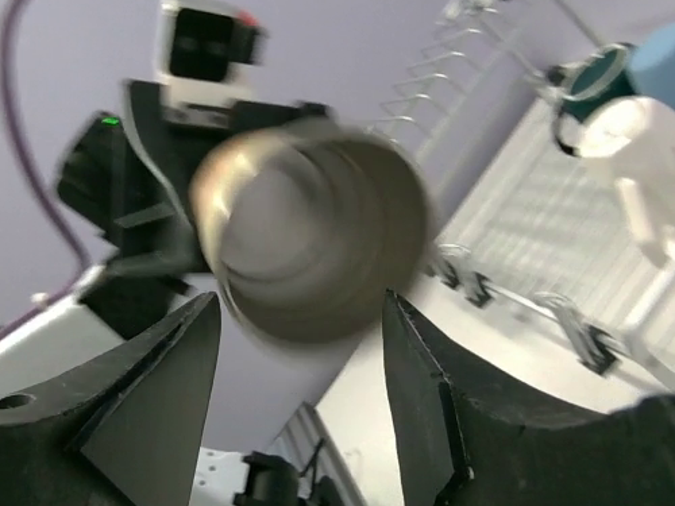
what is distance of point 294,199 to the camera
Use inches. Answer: 7.9 inches
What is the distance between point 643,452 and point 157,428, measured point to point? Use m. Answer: 0.080 metres
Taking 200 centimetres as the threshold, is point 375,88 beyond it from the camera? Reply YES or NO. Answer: NO
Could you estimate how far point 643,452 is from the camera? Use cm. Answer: 3.5 centimetres
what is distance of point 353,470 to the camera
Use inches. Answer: 25.9 inches
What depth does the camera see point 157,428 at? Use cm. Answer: 9.3 centimetres
